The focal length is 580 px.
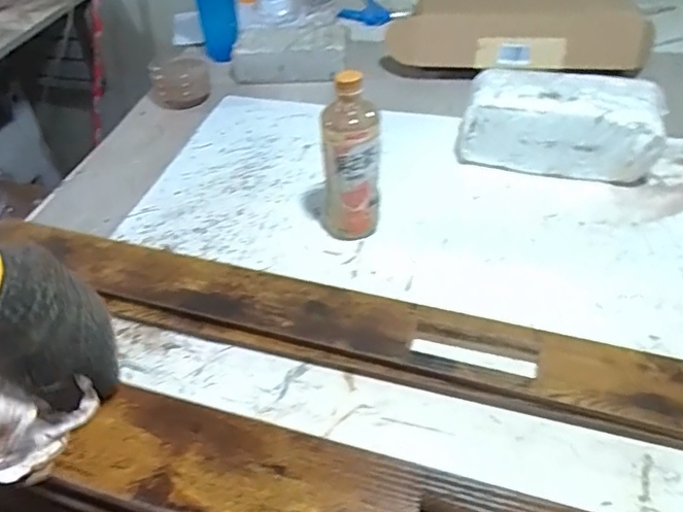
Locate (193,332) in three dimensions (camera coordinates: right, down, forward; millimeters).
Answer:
(-168, 86, 628)

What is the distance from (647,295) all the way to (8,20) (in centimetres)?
170.2

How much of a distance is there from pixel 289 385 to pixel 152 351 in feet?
0.540

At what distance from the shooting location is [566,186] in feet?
2.700

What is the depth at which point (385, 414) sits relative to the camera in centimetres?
55.2

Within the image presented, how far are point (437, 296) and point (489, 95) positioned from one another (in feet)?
0.966

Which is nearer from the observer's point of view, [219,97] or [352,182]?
[352,182]

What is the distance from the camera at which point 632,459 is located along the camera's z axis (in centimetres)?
51.8

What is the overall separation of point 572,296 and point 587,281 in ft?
0.111

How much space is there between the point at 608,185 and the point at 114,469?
0.723m

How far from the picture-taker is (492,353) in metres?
0.602

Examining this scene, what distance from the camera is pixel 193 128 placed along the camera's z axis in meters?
0.990

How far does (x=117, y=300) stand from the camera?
2.143ft

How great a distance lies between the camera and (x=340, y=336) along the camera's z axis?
60.3cm

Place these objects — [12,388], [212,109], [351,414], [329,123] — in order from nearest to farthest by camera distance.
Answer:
[12,388], [351,414], [329,123], [212,109]

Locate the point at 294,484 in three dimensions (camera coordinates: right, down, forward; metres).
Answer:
(-0.032, 0.152, 0.367)

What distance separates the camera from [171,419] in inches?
16.00

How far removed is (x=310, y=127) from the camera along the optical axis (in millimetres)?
968

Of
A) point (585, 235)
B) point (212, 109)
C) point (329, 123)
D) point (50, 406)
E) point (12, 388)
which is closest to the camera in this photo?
point (12, 388)

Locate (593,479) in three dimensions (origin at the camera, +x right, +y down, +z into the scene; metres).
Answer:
(0.217, 0.195, 0.503)

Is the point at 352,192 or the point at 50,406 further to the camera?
the point at 352,192

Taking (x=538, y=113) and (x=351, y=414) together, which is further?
(x=538, y=113)

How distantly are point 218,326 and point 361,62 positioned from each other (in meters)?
0.653
